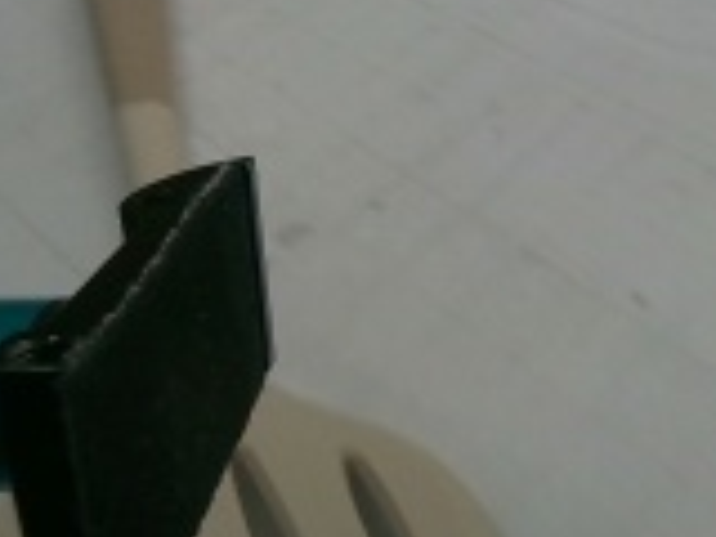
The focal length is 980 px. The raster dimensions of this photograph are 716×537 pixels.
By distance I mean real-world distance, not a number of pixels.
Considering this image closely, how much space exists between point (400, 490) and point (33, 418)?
0.126 metres

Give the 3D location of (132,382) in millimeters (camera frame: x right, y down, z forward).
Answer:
(-17, 8, 78)

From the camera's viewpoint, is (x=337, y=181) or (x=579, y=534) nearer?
(x=579, y=534)

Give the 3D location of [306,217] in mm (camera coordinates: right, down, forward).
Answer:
(-12, -13, 241)

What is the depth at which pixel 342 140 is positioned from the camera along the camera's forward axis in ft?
0.843

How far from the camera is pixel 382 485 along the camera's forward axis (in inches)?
7.46

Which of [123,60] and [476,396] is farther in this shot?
[123,60]

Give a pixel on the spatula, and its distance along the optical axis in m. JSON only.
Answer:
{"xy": [136, 24], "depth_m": 0.288}

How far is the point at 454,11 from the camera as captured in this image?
28.6 centimetres

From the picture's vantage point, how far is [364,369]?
209mm

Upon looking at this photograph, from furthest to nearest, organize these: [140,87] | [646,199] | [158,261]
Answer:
1. [140,87]
2. [646,199]
3. [158,261]

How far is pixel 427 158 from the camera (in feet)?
0.811

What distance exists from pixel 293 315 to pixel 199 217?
0.131 metres

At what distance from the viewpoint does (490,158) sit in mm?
243

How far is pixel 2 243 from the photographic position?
0.835ft

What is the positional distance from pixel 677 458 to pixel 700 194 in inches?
2.78

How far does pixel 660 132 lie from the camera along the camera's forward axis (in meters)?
0.238

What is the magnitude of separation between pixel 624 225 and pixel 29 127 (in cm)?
16.7
